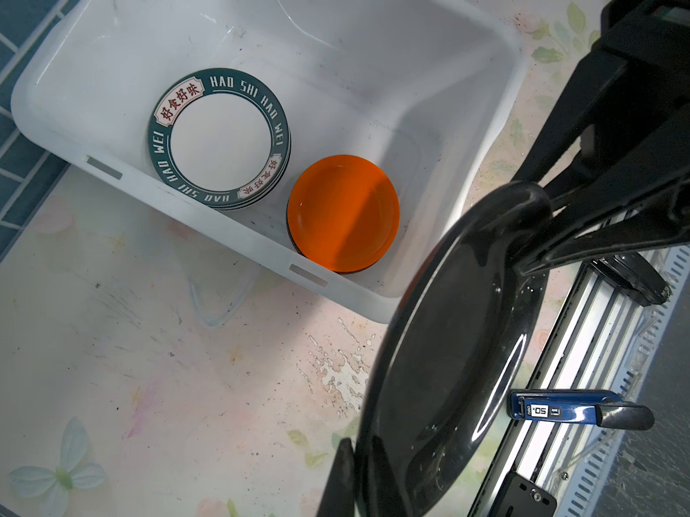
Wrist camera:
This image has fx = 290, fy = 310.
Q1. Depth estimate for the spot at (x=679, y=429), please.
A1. Approximately 37.1 centimeters.

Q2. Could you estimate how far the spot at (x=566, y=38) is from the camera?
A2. About 47.8 centimeters.

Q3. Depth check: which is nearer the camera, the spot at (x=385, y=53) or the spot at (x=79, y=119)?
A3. The spot at (x=79, y=119) is closest.

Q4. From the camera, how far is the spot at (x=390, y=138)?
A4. It's 44.5 centimeters away.

